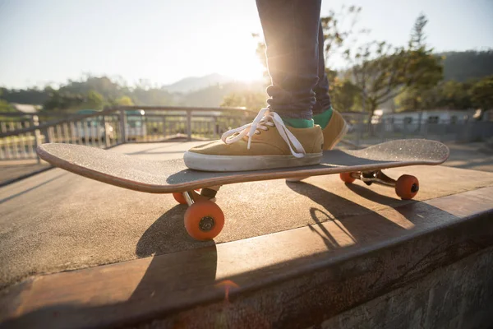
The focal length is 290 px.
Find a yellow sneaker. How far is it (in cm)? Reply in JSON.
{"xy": [259, 146], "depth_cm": 54.7}
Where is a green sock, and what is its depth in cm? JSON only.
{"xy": [298, 122], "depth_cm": 61.7}
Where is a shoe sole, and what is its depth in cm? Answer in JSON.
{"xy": [246, 161], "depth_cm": 52.9}
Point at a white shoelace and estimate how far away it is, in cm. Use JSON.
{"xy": [264, 125], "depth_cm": 57.3}
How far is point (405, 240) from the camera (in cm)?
48.1
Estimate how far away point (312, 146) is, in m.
0.603
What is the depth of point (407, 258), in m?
0.496
